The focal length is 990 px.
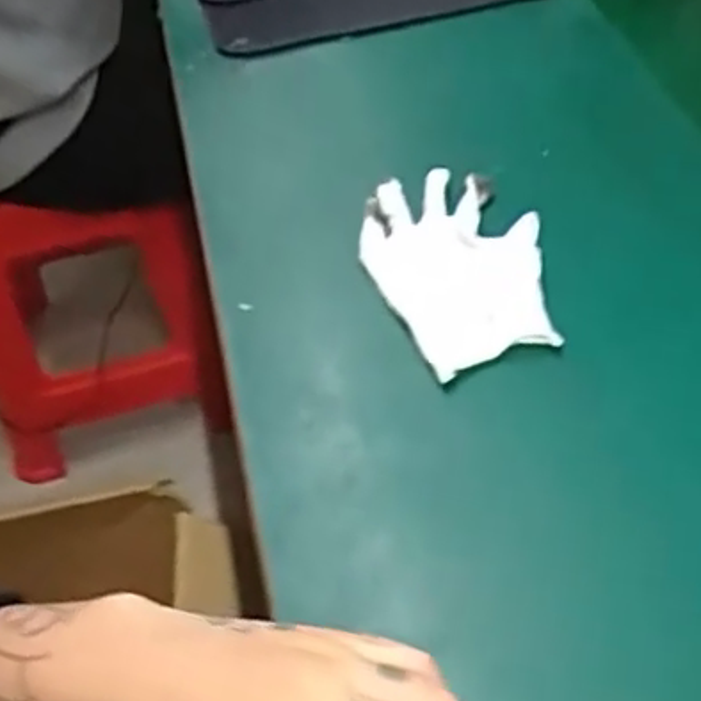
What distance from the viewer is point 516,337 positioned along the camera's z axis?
553 millimetres

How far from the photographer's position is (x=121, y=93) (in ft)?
3.541

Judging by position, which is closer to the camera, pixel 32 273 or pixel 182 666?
pixel 182 666

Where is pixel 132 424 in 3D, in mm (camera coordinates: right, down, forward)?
(-315, 106, 1449)

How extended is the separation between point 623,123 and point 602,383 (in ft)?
0.719

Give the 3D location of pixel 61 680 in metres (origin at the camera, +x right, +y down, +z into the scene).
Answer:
(-0.105, 0.119, 0.370)

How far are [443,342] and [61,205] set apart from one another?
0.695m

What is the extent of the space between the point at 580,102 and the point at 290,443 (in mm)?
346

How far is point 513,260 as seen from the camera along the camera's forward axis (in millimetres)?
587

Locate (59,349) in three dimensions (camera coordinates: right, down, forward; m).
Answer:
(-0.456, -0.002, 1.571)

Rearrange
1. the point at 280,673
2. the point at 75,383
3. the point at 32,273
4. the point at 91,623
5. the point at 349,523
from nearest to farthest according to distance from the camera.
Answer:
the point at 280,673 → the point at 91,623 → the point at 349,523 → the point at 75,383 → the point at 32,273

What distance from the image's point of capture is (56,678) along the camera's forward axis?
370 mm

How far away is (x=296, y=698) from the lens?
0.334 meters

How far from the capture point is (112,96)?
1083mm

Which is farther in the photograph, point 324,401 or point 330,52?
point 330,52

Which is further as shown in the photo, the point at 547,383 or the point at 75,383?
the point at 75,383

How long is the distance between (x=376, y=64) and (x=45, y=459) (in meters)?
0.841

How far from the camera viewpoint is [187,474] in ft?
4.574

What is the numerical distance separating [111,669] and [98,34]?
2.542 feet

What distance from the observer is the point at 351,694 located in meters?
0.339

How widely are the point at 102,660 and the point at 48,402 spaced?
3.199ft

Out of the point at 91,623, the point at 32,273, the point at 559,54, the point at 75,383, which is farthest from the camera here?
the point at 32,273

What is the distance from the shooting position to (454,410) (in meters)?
0.536
